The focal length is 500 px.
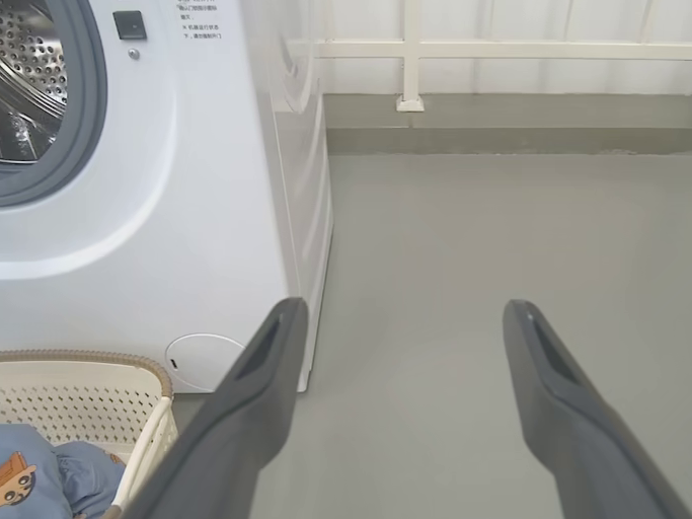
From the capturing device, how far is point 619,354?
68.5cm

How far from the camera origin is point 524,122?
1.24 m

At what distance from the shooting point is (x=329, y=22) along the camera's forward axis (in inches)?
50.41

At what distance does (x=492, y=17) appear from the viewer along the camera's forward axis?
1261 millimetres

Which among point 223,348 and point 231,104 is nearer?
point 231,104

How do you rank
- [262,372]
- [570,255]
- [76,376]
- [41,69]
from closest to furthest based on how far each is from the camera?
[262,372], [76,376], [41,69], [570,255]

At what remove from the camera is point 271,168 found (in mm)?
470

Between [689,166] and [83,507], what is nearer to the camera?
[83,507]

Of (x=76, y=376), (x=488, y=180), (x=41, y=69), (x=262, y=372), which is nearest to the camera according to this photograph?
(x=262, y=372)

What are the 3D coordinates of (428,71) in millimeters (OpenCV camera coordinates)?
(227, -525, 1392)

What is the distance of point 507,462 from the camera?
22.26 inches

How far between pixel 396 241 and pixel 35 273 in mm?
583

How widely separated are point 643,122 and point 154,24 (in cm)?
121.2

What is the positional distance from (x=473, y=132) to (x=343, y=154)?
1.087 feet

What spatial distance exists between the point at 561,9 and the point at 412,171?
22.90 inches

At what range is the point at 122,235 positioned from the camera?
51.9cm

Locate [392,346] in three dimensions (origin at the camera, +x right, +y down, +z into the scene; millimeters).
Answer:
(67, 128, 731)

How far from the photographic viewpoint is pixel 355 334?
759 millimetres

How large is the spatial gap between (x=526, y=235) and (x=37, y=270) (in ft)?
2.55

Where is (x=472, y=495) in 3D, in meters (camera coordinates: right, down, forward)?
(0.140, 0.263, 0.539)

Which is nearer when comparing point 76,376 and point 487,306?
point 76,376

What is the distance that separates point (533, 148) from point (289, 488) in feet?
3.31

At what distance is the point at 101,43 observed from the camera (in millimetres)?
427
